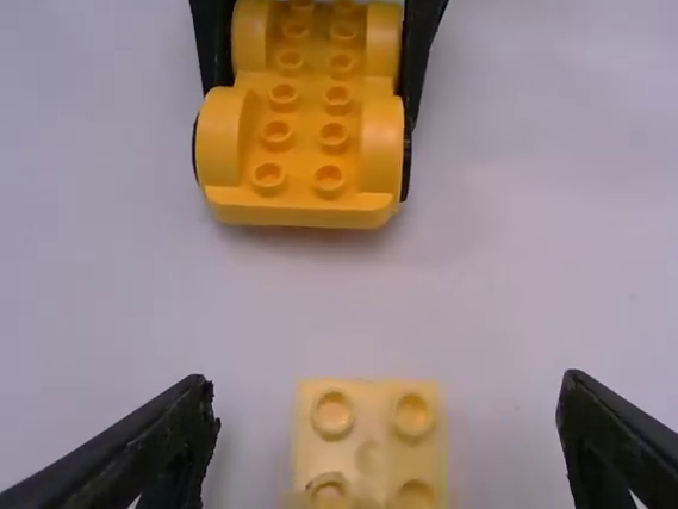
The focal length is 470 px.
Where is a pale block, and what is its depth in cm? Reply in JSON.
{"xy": [371, 444], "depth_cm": 9.4}
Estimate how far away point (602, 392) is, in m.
0.08
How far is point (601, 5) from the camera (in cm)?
25.6
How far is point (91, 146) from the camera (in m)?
0.15
